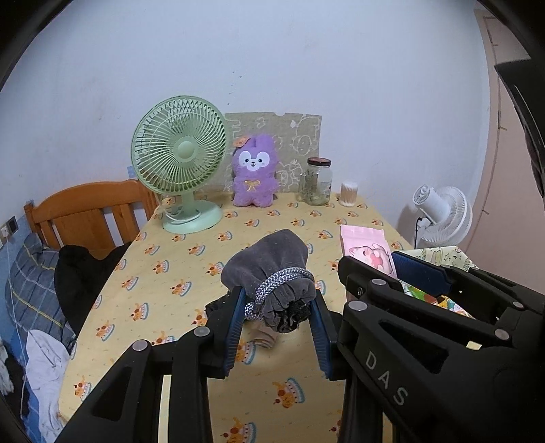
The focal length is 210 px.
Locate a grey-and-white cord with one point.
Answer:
(282,277)

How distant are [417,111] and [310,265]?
78.5cm

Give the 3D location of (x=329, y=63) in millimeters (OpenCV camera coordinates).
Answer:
(179, -574, 493)

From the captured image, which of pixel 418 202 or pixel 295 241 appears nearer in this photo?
pixel 295 241

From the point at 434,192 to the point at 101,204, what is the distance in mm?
1276

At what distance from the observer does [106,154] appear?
53.4cm

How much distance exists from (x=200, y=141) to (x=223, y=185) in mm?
315

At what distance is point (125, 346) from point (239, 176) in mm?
518

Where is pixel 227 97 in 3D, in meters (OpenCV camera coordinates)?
(-0.148, -0.435, 0.531)

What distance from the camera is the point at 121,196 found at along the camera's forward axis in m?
0.607

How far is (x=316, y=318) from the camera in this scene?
0.089 meters

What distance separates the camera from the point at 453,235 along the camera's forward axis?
1.862 feet

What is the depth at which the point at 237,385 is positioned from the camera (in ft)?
0.665

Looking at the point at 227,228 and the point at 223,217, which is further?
the point at 223,217

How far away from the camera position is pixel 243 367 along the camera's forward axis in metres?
0.225

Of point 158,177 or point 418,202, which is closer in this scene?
point 158,177

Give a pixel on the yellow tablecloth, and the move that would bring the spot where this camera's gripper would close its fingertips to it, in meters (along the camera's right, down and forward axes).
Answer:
(190, 259), offset (-0.172, 0.008, 0.276)

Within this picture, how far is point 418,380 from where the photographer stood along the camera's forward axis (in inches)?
1.21

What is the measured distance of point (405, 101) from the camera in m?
0.565
